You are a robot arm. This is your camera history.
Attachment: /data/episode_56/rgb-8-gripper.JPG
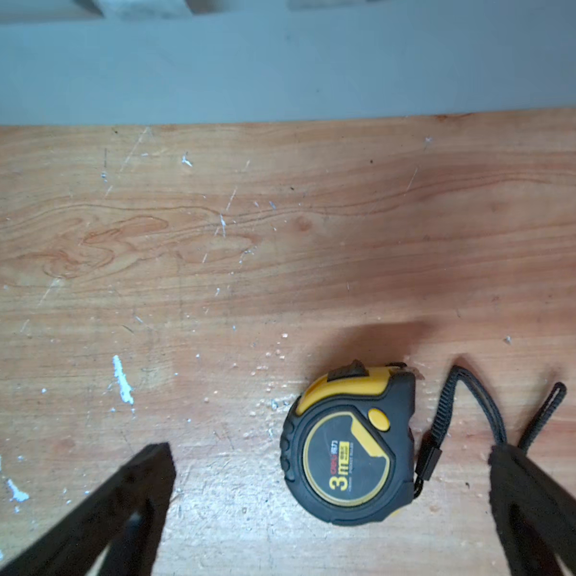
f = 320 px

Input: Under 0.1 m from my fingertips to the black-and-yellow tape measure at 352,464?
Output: yes
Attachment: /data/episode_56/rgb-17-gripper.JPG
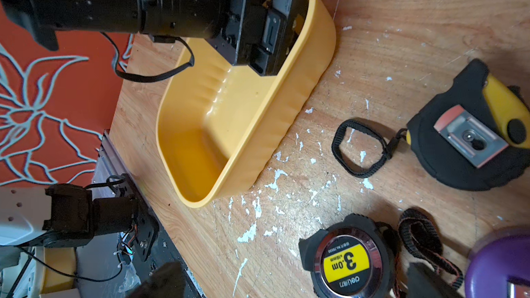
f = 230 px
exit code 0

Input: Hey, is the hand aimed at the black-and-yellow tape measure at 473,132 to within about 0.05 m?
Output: no
